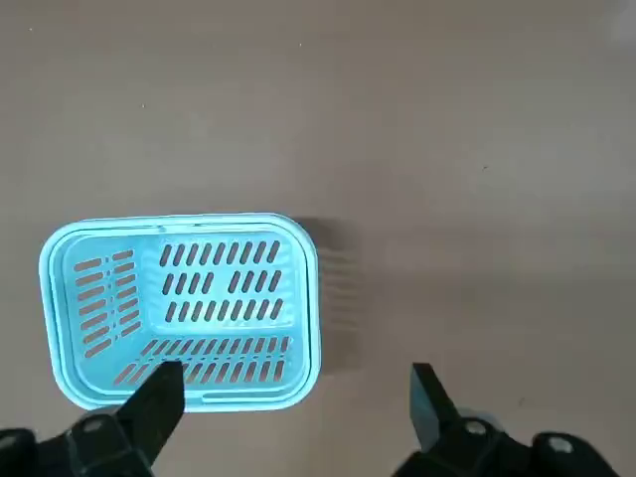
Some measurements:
I need to know which is nearer the camera, the surface at (484, 388) or the surface at (209, 373).
Answer: The surface at (209, 373) is closest.
Let me know the depth of the surface at (505, 52).
Answer: 57 cm or so.
How much distance separates the camera from the surface at (574, 34)?
Answer: It's 56 cm away.
Could you tell me how far apart the surface at (189, 78) and the surface at (364, 91) really are?
Answer: About 27 cm apart.
The surface at (484, 388) from the surface at (111, 206), distance?
Answer: ~68 cm
What's the 3D distance the surface at (209, 373) to the surface at (574, 34)?
Answer: Around 72 cm, point to point.
what is distance of the surface at (111, 206) to the camera
Answer: 61 cm from the camera.
